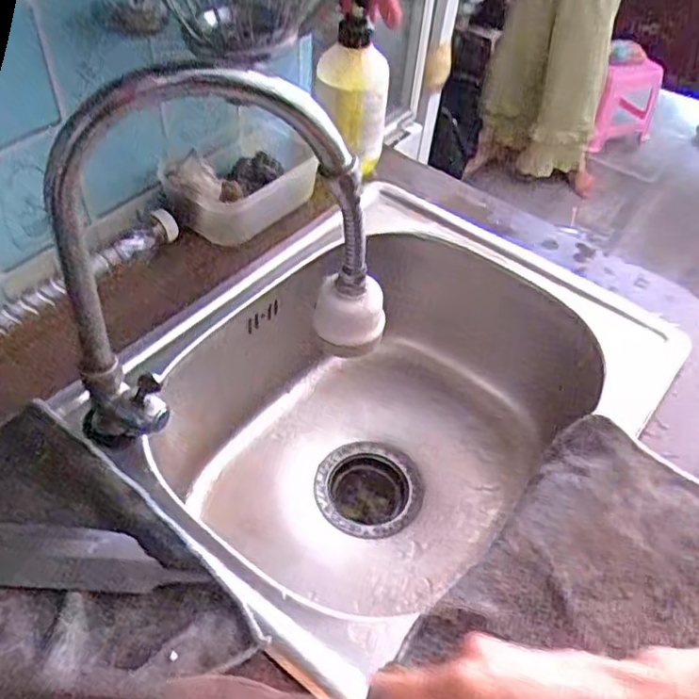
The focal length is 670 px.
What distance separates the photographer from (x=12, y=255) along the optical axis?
0.572 m

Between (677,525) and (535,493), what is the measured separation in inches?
4.20

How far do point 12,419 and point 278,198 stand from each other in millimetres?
289

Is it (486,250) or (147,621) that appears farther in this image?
(486,250)

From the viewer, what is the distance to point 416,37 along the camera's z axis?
1614 millimetres

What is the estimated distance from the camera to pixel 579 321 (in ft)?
2.145

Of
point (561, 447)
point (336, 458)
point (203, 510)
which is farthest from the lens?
point (336, 458)

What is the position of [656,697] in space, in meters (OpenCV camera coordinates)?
(0.121, 0.137, 0.266)

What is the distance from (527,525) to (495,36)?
2.084m

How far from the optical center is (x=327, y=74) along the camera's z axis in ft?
2.282

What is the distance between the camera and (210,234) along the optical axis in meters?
0.665

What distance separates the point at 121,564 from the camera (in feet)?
1.446

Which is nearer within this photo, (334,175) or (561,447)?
(334,175)

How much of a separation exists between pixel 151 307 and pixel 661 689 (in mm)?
520

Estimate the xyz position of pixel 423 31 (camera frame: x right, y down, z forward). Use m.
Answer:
(0.178, -0.765, 1.624)

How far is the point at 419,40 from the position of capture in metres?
1.619

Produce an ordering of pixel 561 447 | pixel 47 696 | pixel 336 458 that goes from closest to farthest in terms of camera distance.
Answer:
1. pixel 47 696
2. pixel 561 447
3. pixel 336 458

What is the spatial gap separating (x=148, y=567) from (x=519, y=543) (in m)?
0.251

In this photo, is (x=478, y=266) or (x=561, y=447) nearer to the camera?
(x=561, y=447)

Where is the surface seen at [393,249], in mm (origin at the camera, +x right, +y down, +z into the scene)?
(48, -110, 739)

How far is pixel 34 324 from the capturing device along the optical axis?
54.1cm

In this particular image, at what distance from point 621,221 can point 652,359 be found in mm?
1732

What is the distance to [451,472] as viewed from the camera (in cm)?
71.8
